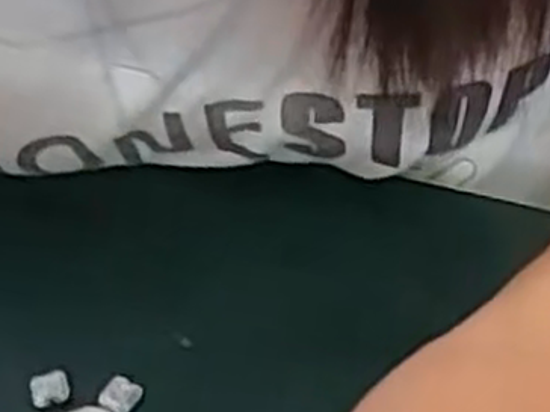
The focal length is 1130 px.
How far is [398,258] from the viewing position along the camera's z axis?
34.8cm

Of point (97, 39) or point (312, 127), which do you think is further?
point (312, 127)

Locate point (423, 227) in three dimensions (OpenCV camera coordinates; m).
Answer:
(0.046, 0.006, 0.349)

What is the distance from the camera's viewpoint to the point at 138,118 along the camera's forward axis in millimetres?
325

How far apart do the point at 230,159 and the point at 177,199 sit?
28mm

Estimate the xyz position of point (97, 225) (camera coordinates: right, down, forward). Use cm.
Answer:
(-5.8, 0.6, 37.3)

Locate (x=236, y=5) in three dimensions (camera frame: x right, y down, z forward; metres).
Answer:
(-0.010, -0.052, 0.291)

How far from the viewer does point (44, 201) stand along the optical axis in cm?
37.4

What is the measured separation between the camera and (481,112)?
330 mm

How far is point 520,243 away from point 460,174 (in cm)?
4.4

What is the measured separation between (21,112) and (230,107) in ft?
0.193

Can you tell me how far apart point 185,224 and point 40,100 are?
0.248ft

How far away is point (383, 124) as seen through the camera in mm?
327

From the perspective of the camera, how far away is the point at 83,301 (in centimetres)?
36.4

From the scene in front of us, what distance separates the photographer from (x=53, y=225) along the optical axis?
37.2cm

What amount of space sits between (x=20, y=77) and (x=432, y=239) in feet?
0.432

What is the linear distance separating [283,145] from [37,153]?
0.073m

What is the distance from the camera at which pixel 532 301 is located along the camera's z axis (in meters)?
0.247

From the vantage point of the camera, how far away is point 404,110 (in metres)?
0.323
